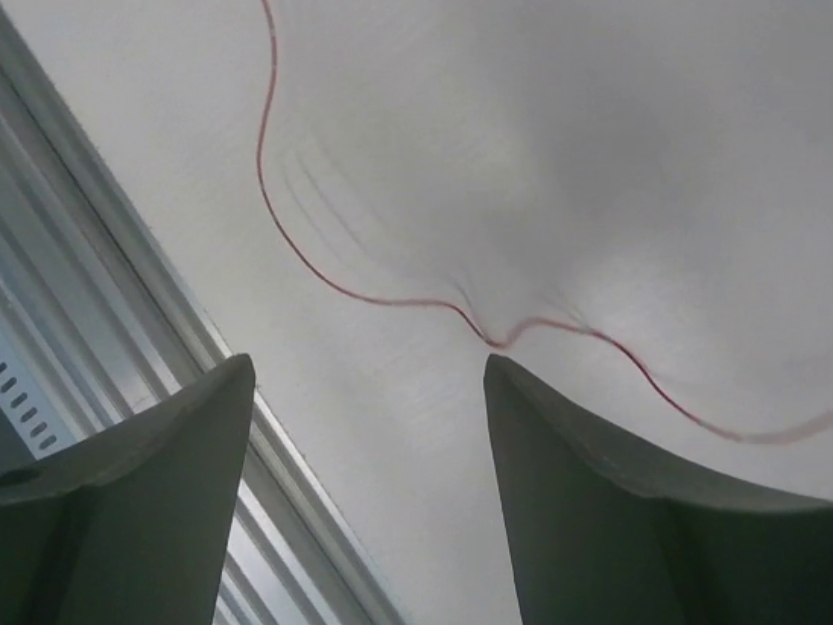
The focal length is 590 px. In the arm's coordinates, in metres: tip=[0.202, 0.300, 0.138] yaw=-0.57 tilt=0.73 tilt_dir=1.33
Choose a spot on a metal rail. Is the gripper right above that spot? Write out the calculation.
Metal rail: at (95, 266)
Spot straight below the gripper: (446, 295)
Gap right in the image ≈ -0.197 m
Gap up in the image ≈ 0.007 m
Image right, in the arm's axes = (cos(yaw), sin(yaw)) = (cos(-0.57), sin(-0.57)) = (0.842, -0.540)
Image up, in the arm's axes = (-sin(yaw), cos(yaw)) = (0.540, 0.842)
Move = gap right × image right + gap up × image up = -0.197 × (0.842, -0.540) + 0.007 × (0.540, 0.842) = (-0.162, 0.112) m
Goal = tip + move = (0.202, 0.300) + (-0.162, 0.112) = (0.040, 0.412) m
Length of the move = √((-0.162)² + 0.112²) = 0.197 m
Lined up (within 0.02 m)? 0.197 ≥ 0.02, so no
